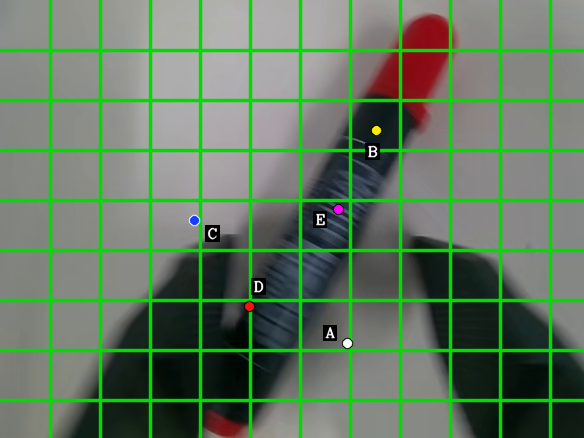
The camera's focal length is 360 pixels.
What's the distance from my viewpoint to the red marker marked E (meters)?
About 0.090 meters.
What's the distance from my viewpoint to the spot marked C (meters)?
About 0.108 meters.
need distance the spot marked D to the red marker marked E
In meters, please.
About 0.033 meters.
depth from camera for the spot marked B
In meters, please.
About 0.094 meters.
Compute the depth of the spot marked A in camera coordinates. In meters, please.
About 0.098 meters.
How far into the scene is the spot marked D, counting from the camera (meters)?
About 0.089 meters.
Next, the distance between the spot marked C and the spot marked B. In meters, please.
About 0.058 meters.
